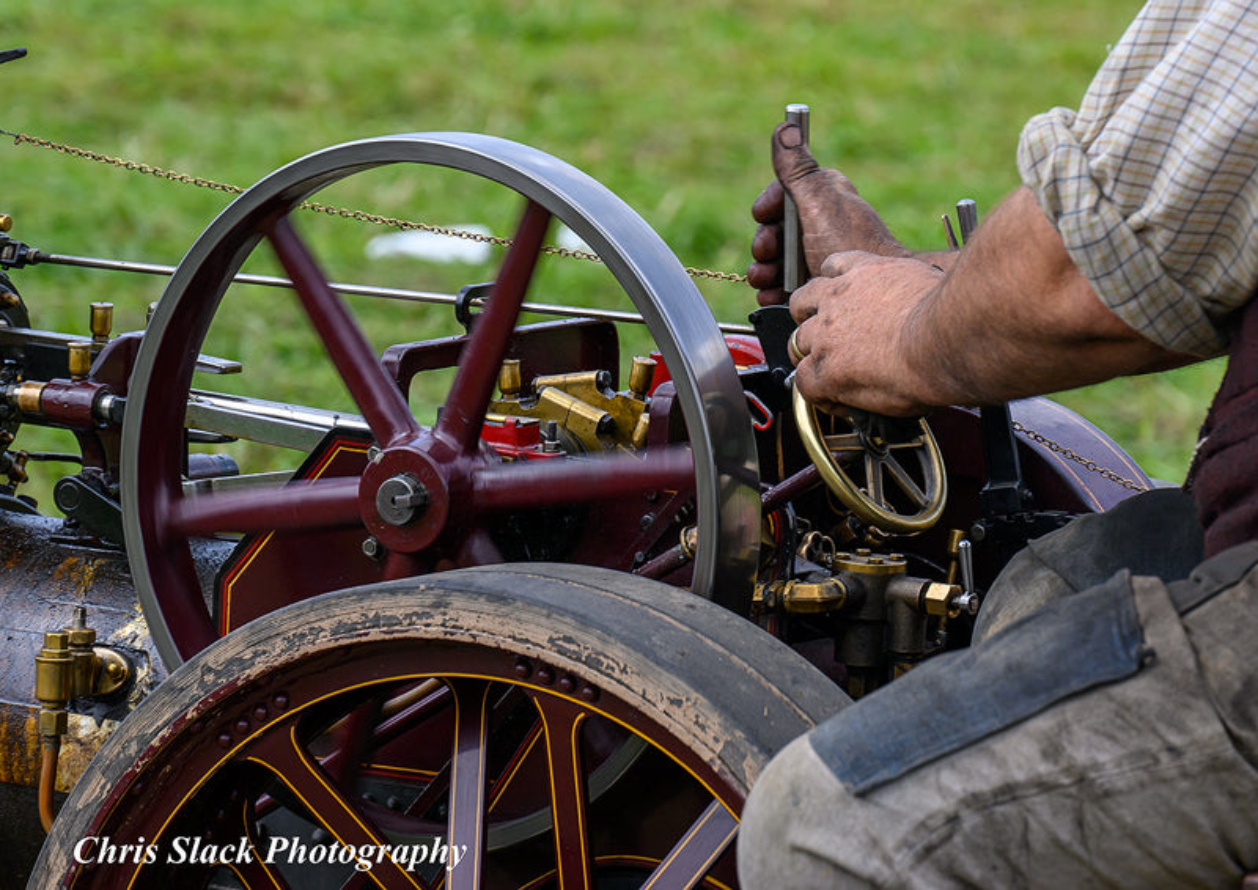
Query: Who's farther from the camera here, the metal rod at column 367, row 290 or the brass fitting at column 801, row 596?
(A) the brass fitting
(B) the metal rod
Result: B
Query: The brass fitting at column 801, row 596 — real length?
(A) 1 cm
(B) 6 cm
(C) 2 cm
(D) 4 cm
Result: B
